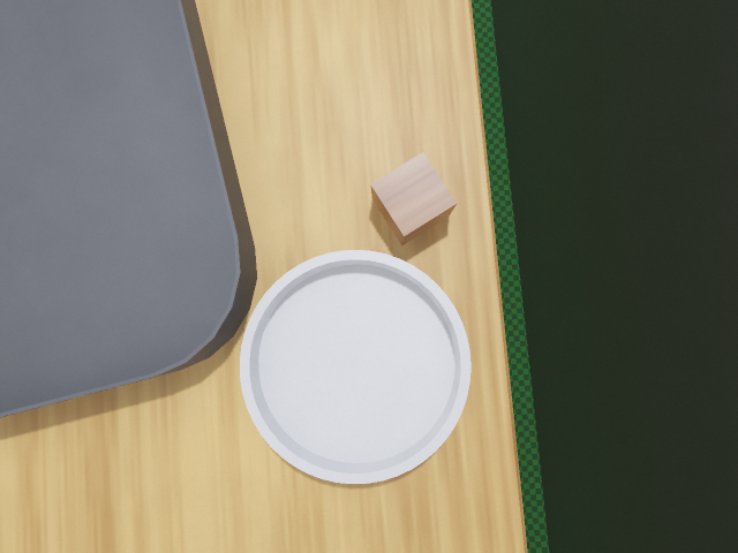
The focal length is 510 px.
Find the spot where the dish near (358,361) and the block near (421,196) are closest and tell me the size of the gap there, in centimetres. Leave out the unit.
1
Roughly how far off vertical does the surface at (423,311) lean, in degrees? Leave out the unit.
90
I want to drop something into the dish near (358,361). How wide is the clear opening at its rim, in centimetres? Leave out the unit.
10
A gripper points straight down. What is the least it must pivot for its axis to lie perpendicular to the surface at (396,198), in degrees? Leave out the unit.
0
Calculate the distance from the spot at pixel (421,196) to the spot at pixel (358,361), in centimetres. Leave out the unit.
9
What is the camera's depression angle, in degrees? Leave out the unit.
85
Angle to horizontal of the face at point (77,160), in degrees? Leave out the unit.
0
